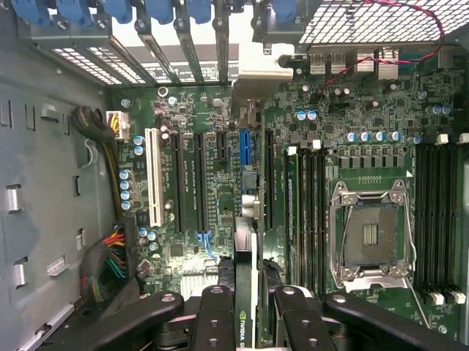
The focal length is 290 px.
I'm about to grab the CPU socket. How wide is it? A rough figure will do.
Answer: 3 in
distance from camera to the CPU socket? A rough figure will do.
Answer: 11 in
